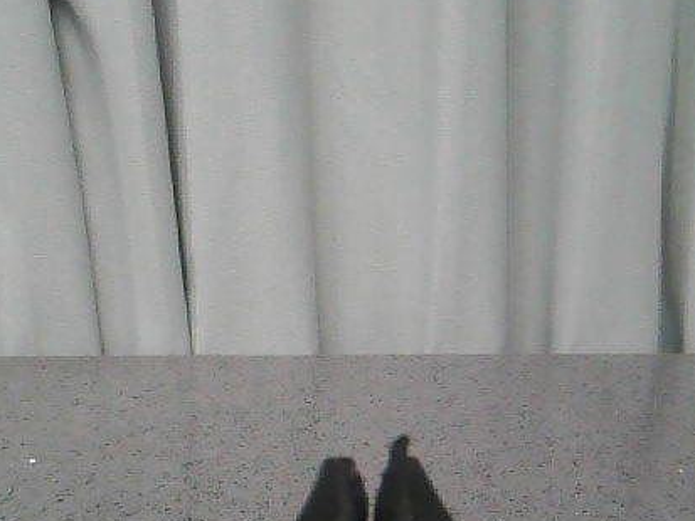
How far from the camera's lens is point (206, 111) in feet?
2.050

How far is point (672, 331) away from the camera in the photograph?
716 mm

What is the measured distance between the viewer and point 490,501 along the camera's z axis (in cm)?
47.3

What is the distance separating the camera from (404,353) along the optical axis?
0.695 metres

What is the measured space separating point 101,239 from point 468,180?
0.293m

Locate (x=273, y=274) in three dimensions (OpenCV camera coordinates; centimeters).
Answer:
(-5.9, 1.2, 66.3)

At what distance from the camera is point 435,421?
22.49 inches

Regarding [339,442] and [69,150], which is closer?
[339,442]

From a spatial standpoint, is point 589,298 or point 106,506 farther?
point 589,298

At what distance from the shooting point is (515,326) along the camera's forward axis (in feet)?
2.307

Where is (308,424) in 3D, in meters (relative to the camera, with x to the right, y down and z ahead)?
(-0.026, 0.112, 0.564)

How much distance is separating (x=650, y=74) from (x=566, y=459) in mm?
313

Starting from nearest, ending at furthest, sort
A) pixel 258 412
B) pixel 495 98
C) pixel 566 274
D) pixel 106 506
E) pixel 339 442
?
1. pixel 106 506
2. pixel 339 442
3. pixel 258 412
4. pixel 495 98
5. pixel 566 274

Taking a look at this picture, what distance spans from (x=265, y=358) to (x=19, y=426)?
0.193 meters

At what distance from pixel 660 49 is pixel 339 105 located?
0.829 feet

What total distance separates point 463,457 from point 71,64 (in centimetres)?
40.7

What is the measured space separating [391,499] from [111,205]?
59.3cm

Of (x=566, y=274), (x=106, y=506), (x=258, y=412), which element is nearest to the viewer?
(x=106, y=506)

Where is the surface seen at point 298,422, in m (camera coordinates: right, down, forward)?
(-0.033, 0.111, 0.567)

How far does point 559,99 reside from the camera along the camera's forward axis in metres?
0.651

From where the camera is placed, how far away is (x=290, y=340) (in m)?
0.681

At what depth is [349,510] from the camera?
94 millimetres

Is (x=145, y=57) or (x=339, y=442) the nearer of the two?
(x=339, y=442)
